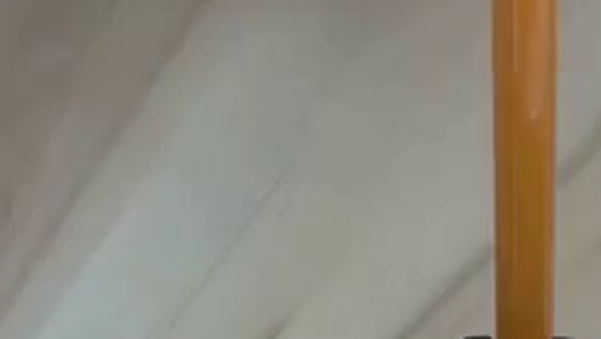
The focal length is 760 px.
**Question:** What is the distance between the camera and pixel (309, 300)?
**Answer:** It's 17.3 centimetres away.

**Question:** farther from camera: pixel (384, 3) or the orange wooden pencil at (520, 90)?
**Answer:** Pixel (384, 3) lies farther out.

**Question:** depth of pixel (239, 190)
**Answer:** Estimated at 15.9 centimetres.

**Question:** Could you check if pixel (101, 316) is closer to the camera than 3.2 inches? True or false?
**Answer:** False.

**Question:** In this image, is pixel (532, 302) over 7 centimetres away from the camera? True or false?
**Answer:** True.

